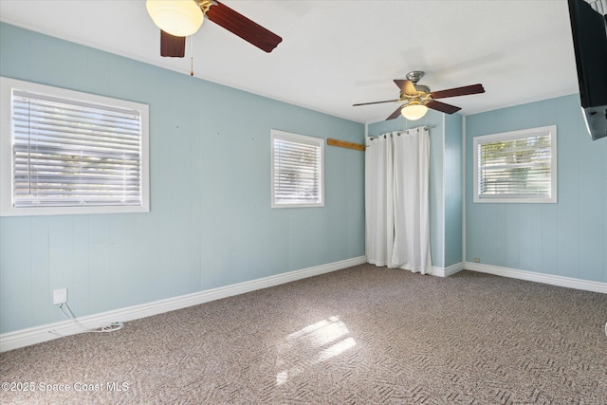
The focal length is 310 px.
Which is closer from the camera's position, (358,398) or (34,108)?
(358,398)

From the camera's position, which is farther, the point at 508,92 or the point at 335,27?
the point at 508,92

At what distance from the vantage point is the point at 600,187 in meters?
3.79

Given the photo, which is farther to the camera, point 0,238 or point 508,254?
point 508,254

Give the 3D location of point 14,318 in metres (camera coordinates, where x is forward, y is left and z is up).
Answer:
(2.44, 2.30, -0.92)

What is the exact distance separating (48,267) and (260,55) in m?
2.64

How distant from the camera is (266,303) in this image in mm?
3455

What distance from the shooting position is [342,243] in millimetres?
5105

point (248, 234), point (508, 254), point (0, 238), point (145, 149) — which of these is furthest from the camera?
point (508, 254)

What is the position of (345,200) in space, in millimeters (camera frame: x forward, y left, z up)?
(5156, -713, 32)

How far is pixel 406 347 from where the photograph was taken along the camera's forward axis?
242 cm

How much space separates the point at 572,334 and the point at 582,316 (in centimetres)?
61

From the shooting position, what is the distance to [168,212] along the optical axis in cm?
321

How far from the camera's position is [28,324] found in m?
2.49

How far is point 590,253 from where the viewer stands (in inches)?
153

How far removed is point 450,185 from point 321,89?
8.03 ft

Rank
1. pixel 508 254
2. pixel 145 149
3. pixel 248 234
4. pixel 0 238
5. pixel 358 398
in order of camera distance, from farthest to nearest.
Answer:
pixel 508 254
pixel 248 234
pixel 145 149
pixel 0 238
pixel 358 398

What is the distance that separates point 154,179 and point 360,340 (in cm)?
250

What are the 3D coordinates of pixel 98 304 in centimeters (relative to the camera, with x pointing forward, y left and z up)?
(279, 188, -94)

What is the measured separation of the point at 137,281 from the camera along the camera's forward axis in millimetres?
3014

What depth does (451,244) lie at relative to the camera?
15.5 ft

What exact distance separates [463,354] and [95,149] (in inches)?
139

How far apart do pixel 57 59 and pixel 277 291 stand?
3203 mm
